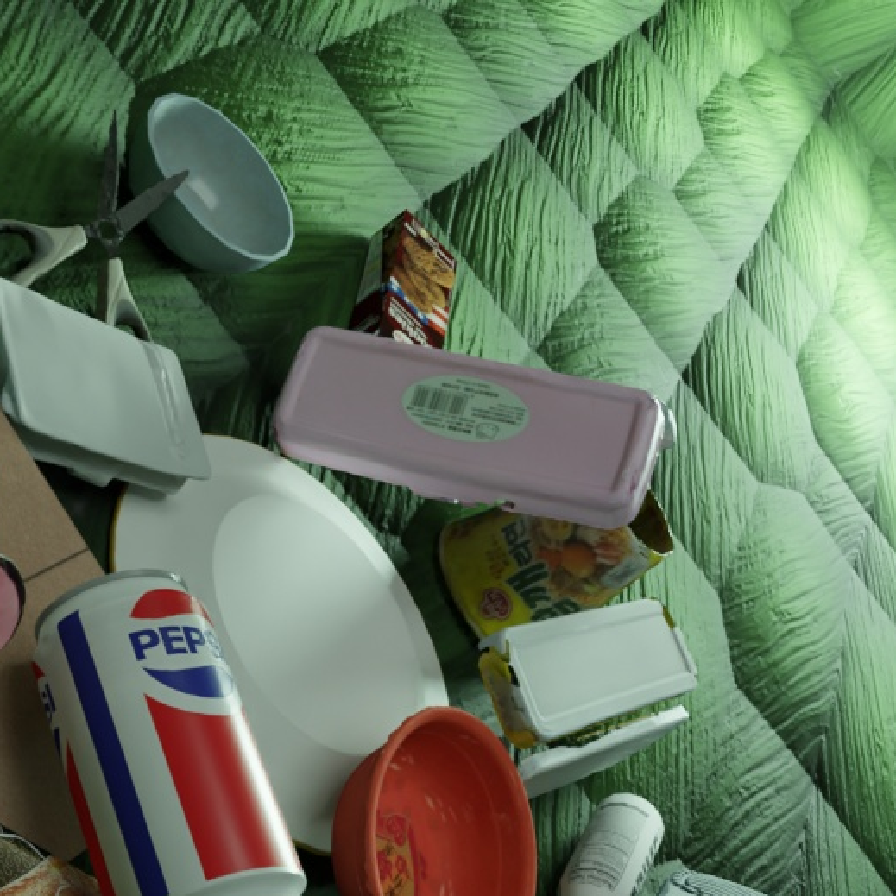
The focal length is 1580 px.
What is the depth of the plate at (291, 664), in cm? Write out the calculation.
Opposite edges: (114, 517), (332, 844)
Real size ~ 19.3 cm
Apparent size = sqrt((332 - 114)**2 + (844 - 517)**2) = 393 px
Distance from the camera = focal length * real size / apparent size = 1580 * 19.3 / 393 = 77.6 cm
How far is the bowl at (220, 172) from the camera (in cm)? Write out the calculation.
Opposite edges: (203, 102), (204, 272)
Real size ~ 9.4 cm
Apparent size = sqrt((204 - 203)**2 + (272 - 102)**2) = 170 px
Distance from the camera = focal length * real size / apparent size = 1580 * 9.4 / 170 = 87.4 cm
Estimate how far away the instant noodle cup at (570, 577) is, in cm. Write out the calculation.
Opposite edges: (443, 583), (667, 519)
Real size ~ 13.4 cm
Apparent size = sqrt((667 - 443)**2 + (583 - 519)**2) = 233 px
Distance from the camera = focal length * real size / apparent size = 1580 * 13.4 / 233 = 90.9 cm
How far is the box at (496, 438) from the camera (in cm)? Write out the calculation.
Opposite edges: (280, 392), (654, 468)
Real size ~ 20.7 cm
Apparent size = sqrt((654 - 280)**2 + (468 - 392)**2) = 382 px
Distance from the camera = focal length * real size / apparent size = 1580 * 20.7 / 382 = 85.6 cm
